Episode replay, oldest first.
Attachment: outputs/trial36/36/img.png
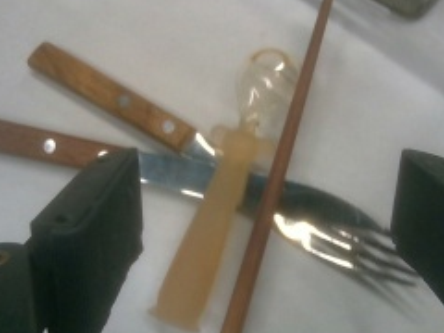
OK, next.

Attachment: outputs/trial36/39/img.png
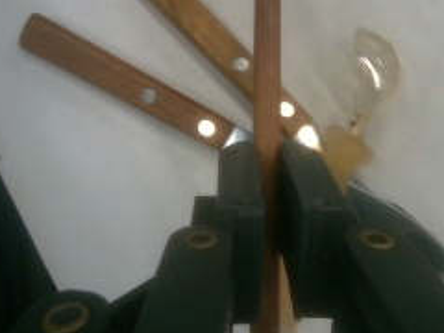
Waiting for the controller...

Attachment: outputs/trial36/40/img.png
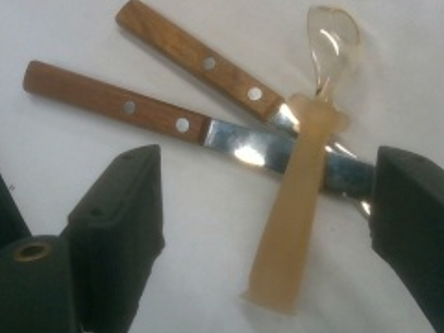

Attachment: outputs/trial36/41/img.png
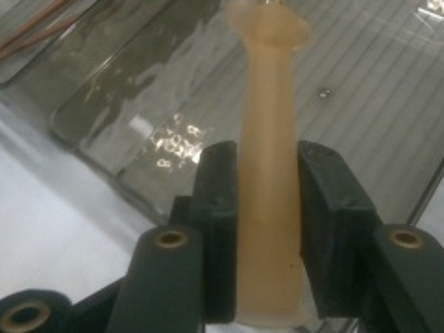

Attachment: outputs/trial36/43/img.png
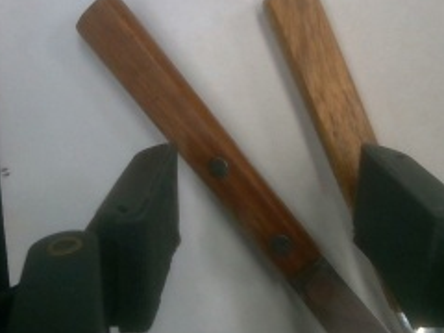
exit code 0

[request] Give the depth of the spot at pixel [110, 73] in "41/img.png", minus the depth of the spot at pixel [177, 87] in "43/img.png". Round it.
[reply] 3 in
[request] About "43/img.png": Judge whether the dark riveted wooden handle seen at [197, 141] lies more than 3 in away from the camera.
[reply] yes
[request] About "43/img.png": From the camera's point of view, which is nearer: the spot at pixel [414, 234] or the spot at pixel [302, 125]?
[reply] the spot at pixel [414, 234]
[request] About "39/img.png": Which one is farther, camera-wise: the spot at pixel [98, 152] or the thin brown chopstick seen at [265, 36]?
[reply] the spot at pixel [98, 152]
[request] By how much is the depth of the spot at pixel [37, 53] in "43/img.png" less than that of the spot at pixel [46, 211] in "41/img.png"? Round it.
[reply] 5 in
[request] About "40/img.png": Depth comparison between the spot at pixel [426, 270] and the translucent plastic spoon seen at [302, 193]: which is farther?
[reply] the translucent plastic spoon seen at [302, 193]
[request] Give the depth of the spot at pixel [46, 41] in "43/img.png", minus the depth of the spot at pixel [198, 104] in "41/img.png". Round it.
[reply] -6 in
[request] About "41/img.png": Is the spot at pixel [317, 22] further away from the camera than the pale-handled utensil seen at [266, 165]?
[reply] yes
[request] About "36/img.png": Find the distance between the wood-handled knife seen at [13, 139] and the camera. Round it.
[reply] 7 in
